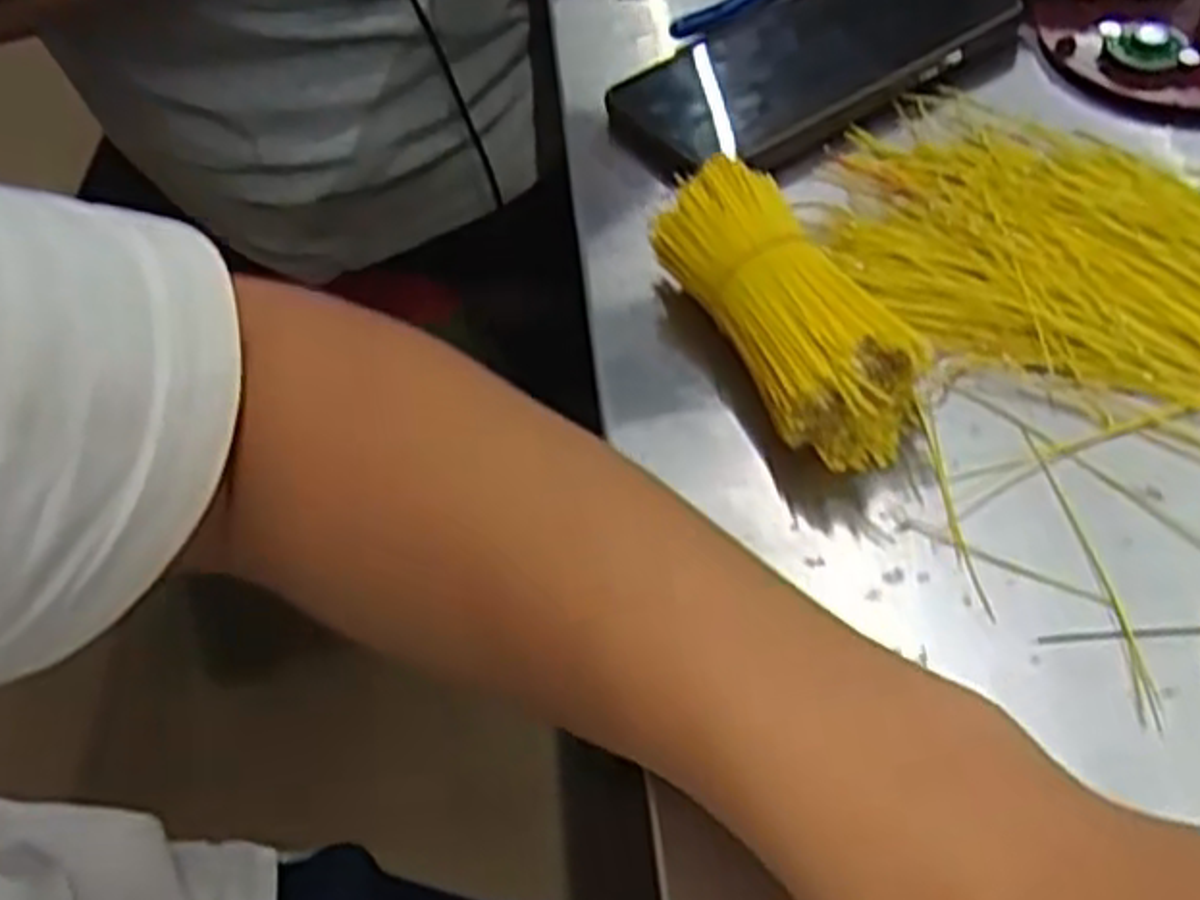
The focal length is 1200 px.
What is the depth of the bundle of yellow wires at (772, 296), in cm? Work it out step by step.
Edge pixels: (672, 196), (903, 445)
Physical span ≈ 10.4 cm
Span in the image = √((903 - 672)² + (445 - 196)²) = 340 px
Distance from the camera = focal length × physical span / span in the image = 1200 × 10.4 / 340 = 36.7 cm
